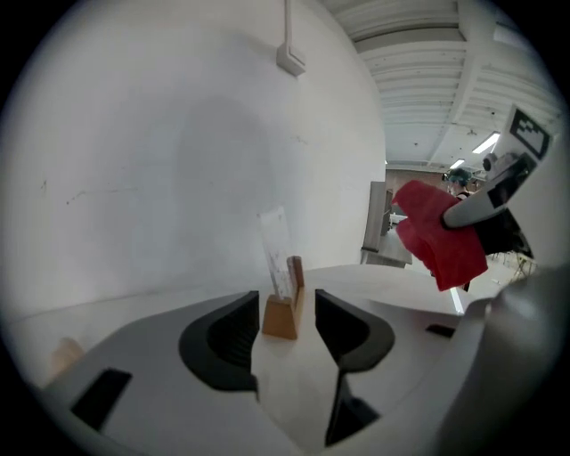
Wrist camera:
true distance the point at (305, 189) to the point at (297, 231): 13.4 centimetres.
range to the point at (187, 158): 18.0 centimetres.
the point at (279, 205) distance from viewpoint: 34.5 centimetres.
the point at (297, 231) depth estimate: 41.4 centimetres.
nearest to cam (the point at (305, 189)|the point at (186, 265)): The point at (186, 265).
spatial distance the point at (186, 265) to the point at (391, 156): 546.2 centimetres.
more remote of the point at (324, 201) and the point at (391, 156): The point at (391, 156).
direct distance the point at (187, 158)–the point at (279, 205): 22.7 centimetres.
